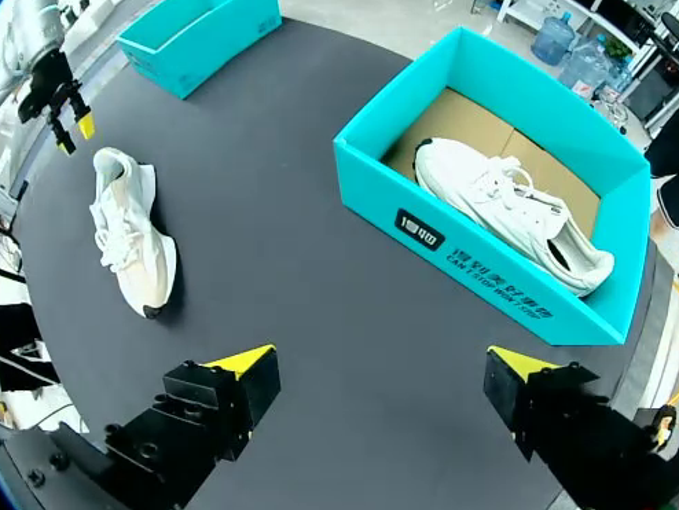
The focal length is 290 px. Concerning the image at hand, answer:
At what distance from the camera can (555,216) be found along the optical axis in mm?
238

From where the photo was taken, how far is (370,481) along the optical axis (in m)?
0.29

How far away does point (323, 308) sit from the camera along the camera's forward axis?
14.07 inches

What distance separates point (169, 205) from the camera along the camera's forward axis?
1.364ft

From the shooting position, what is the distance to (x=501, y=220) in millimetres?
278

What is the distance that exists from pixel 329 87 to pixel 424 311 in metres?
0.40

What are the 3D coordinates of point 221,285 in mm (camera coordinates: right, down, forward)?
(-163, 42, 375)

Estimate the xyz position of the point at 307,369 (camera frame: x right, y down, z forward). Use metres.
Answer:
(-0.043, 0.141, 0.340)

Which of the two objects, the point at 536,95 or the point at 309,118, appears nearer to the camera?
the point at 536,95

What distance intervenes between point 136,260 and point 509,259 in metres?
0.45

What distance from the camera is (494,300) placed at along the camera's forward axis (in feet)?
1.05

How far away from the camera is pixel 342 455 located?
308 mm

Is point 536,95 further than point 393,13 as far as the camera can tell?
No

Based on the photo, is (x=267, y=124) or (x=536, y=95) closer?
(x=536, y=95)

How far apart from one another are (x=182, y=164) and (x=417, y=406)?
51.8cm

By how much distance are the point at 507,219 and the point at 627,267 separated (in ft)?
0.61

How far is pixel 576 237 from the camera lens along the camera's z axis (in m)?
0.27
